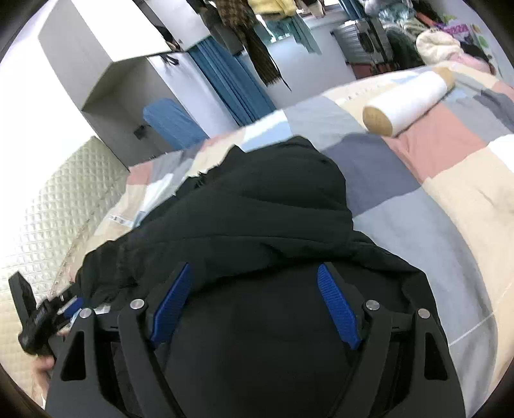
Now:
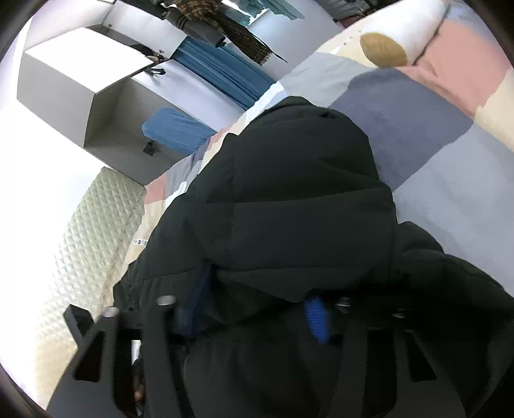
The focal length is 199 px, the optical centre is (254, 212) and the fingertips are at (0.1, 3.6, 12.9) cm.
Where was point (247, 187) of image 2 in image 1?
[270, 193]
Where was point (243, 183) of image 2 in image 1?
[268, 190]
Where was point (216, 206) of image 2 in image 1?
[247, 199]
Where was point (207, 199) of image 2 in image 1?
[240, 193]
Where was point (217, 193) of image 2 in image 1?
[248, 191]
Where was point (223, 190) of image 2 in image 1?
[253, 191]
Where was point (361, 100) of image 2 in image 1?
[349, 153]
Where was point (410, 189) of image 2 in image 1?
[365, 217]
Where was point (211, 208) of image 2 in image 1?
[242, 199]
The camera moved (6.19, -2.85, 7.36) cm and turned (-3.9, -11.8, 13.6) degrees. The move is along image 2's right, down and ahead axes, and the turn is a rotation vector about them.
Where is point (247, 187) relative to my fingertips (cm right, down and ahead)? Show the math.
Same point in image 1: (270, 193)
Lens distortion: small
With the camera's turn undone = (270, 193) rotated by (3.9, 11.8, -13.6) degrees = (306, 170)
Disparity in x = 306 - 247 = 59 px
Pixels from centre = 306 - 254 = 52 px
Depth = (focal length · move right - pixels from centre · move ahead) / disparity = (199 · 6.19 - 52 · 7.36) / 59 = (1231.81 - 382.72) / 59 = 849.09 / 59 = 14.4 cm
Right of the camera = (x - centre x) · depth / focal length = (247 - 254) · 14.4 / 199 = -0.5 cm
Down from the camera = (y - centre y) · depth / focal length = (187 - 212) · 14.4 / 199 = -1.8 cm
Offset = (right, down, depth) - fingertips = (-0.5, -1.8, 14.4) - (0.1, 3.6, 12.9) = (-0.6, -5.4, 1.5) cm
Between the fingers? no
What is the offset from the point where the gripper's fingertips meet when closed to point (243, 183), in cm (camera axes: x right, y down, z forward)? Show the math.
Same point in image 1: (268, 190)
Lens distortion: small
With the camera's turn undone = (268, 190) rotated by (3.9, 11.8, -13.6) degrees = (303, 167)
Disparity in x = 303 - 243 = 60 px
Pixels from centre = 303 - 254 = 49 px
Depth = (focal length · move right - pixels from centre · move ahead) / disparity = (199 · 6.19 - 49 · 7.36) / 60 = (1231.81 - 360.64) / 60 = 871.17 / 60 = 14.5 cm
Right of the camera = (x - centre x) · depth / focal length = (243 - 254) · 14.5 / 199 = -0.8 cm
Down from the camera = (y - centre y) · depth / focal length = (183 - 212) · 14.5 / 199 = -2.1 cm
Offset = (right, down, depth) - fingertips = (-0.8, -2.1, 14.5) - (0.1, 3.6, 12.9) = (-0.9, -5.7, 1.6) cm
Between the fingers? no
